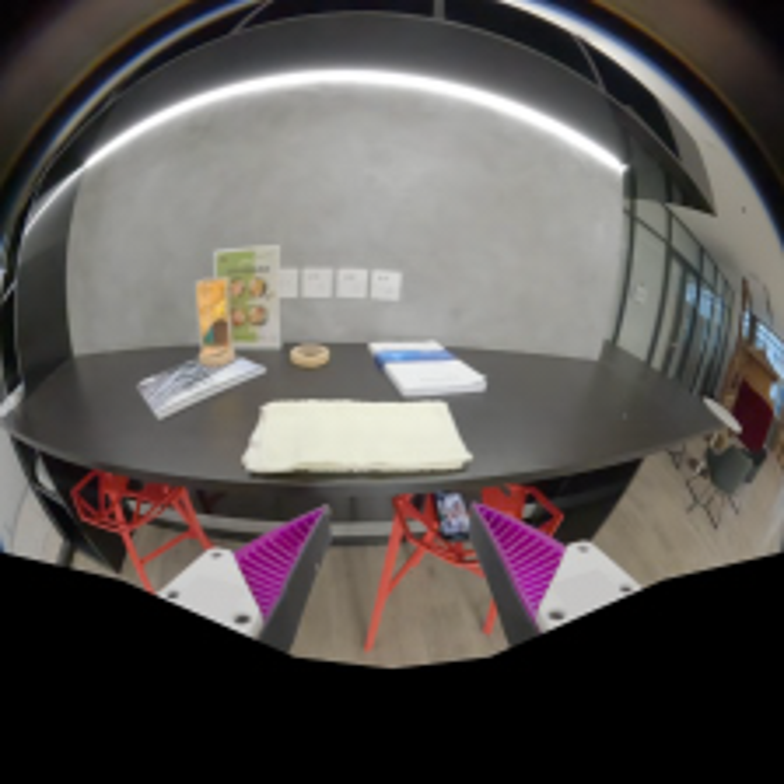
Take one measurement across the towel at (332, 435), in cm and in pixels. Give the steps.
Physical size ≈ 34.5 cm
Endpoints: (253, 435), (456, 435)
Size in the image = 456 − 253 = 203 px
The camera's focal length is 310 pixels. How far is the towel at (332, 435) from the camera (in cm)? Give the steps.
Distance from the camera = focal length × physical size / size in the image = 310 × 34.5 / 203 = 52.7 cm
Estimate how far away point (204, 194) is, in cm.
64.6
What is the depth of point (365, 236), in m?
0.809
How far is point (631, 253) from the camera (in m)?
2.712
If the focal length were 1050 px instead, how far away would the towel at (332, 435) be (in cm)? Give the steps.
Distance from the camera = focal length × physical size / size in the image = 1050 × 34.5 / 203 = 178.4 cm
